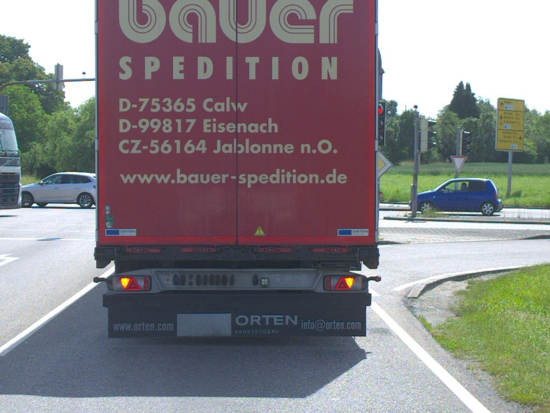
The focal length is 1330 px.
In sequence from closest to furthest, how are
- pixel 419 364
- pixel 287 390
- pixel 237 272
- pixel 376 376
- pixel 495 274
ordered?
pixel 287 390, pixel 376 376, pixel 419 364, pixel 237 272, pixel 495 274

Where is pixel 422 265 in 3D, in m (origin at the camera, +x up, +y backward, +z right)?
(-1.05, -23.93, 2.65)

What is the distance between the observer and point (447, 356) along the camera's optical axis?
11881 mm

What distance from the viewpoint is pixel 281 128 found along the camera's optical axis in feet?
39.6

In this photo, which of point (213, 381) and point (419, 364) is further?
point (419, 364)

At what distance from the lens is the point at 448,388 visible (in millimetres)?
9997

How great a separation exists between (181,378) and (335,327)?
7.26 ft

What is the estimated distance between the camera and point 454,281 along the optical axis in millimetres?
19632

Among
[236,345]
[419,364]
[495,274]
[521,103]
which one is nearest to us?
[419,364]

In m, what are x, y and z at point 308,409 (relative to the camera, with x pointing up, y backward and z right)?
(-1.36, -9.04, 0.23)

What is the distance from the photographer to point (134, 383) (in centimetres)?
1008

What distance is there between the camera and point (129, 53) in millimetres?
11824

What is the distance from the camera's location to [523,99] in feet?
212

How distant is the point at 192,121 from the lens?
38.8 feet

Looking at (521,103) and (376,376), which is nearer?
(376,376)

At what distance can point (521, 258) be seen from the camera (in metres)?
27.3

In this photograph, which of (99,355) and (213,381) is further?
(99,355)

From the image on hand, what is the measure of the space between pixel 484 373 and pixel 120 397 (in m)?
3.17

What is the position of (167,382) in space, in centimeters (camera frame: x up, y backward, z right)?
(-132, -1010, -82)

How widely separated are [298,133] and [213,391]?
2.99 metres

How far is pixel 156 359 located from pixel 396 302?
5.89 meters

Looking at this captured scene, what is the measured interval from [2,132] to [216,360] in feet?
112

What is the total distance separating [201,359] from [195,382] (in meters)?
1.40
